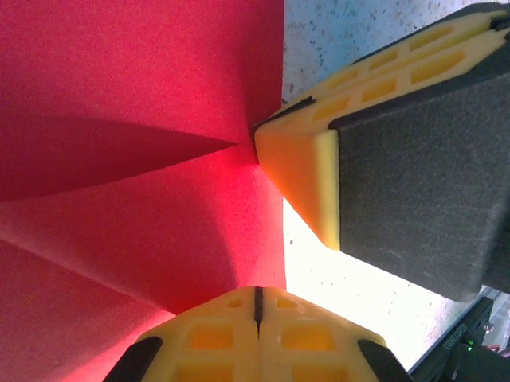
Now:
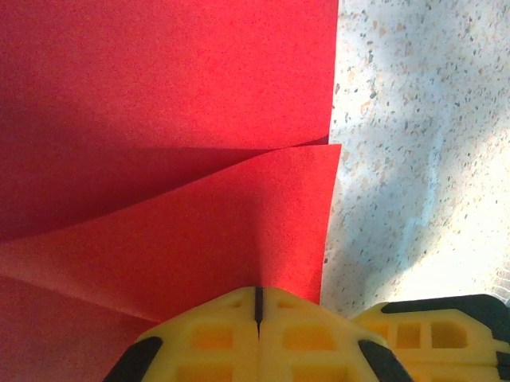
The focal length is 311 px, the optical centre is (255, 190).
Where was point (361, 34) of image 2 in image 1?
[310, 41]
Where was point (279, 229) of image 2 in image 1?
[244, 211]
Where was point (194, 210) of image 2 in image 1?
[165, 191]
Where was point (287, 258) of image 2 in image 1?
[253, 237]
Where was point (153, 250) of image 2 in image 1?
[131, 225]
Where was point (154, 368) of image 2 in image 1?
on the gripper
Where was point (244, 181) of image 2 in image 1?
[209, 167]
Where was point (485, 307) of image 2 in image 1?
moved
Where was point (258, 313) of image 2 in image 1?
on the gripper
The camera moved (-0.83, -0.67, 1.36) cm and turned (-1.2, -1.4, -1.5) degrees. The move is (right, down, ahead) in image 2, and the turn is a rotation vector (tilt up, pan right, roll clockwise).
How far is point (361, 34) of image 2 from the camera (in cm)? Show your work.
In image 1: (310, 41)
Lens distortion: small
Corrected for the turn = (310, 41) rotated by (1.2, 1.4, 1.5) degrees = (323, 34)
Parallax in x = 323 − 361 = -38 px
Pixels from centre = 323 − 255 = 68 px
Depth = (focal length × move right − pixels from centre × move ahead) ÷ parallax = (311 × (-0.83) − 68 × 1.36) ÷ (-38) = (-258.13 − 92.48) ÷ (-38) = -350.61 ÷ (-38) = 9.2 cm
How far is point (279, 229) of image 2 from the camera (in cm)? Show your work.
In image 1: (244, 211)
Lens distortion: small
Corrected for the turn = (244, 211) rotated by (1.2, 1.4, 1.5) degrees = (251, 204)
Parallax in x = 251 − 279 = -28 px
Pixels from centre = 251 − 255 = -4 px
Depth = (focal length × move right − pixels from centre × move ahead) ÷ parallax = (311 × (-0.83) − (-4) × 1.36) ÷ (-28) = (-258.13 − (-5.44)) ÷ (-28) = -252.69 ÷ (-28) = 9.0 cm
